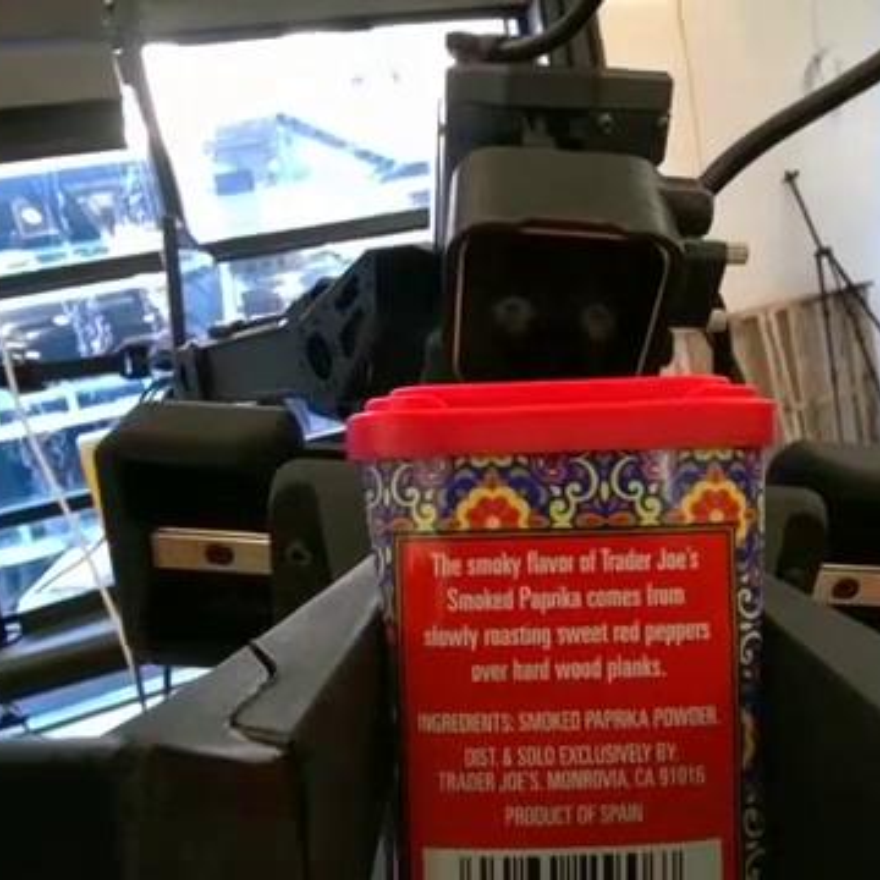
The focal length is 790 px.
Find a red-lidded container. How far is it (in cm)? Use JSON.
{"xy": [565, 492], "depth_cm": 8.1}
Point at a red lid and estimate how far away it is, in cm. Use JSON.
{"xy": [663, 411], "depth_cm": 8.1}
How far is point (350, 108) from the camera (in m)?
3.103
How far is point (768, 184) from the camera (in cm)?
360.3
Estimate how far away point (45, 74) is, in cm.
257.2
